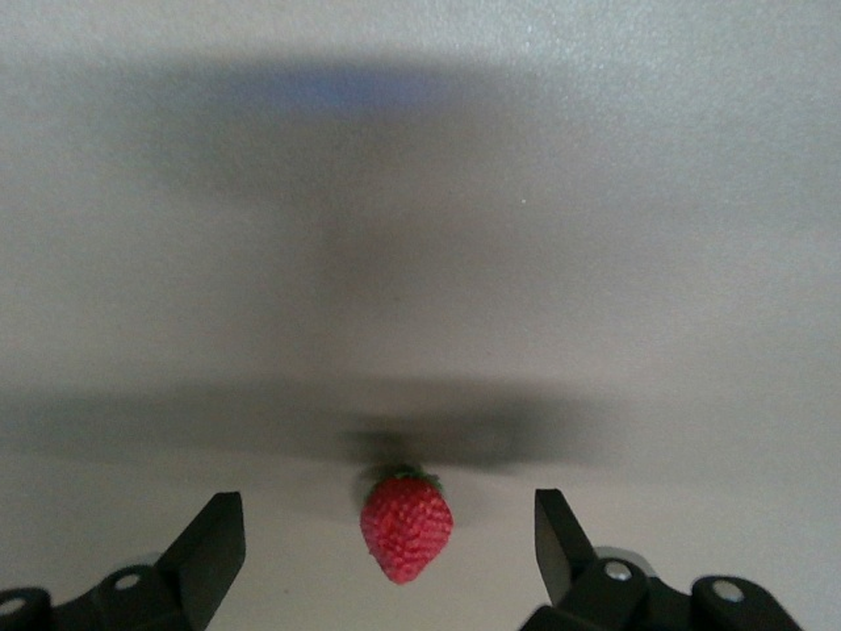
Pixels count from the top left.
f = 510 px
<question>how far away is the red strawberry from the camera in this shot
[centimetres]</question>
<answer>I'd estimate 16.5 cm.</answer>
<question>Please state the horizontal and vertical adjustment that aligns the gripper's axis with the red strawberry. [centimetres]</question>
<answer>Shift 0.6 cm right and 0.6 cm down.</answer>
